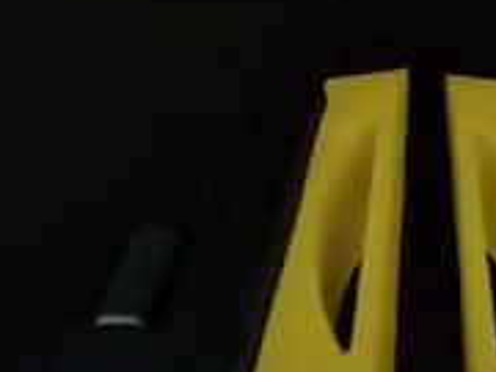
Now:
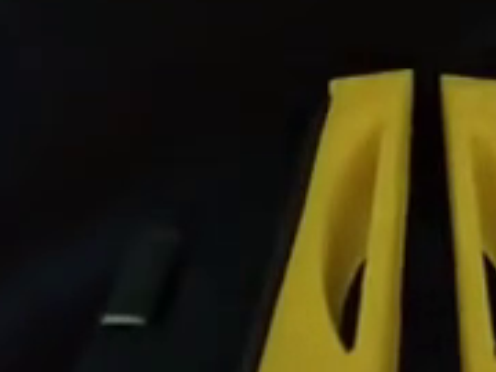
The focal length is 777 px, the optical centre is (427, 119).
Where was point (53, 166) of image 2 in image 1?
[32, 87]
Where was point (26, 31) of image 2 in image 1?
out of view
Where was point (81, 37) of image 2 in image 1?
out of view
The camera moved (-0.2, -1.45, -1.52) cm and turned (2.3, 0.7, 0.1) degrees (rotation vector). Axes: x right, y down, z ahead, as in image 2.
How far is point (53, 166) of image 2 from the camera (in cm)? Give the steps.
In image 1: (32, 87)
Lens distortion: too large to triangulate
Estimated depth: about 21.4 cm
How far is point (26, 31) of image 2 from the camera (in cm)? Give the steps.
In image 1: out of view, so can't triangulate
Estimated depth: about 21.7 cm
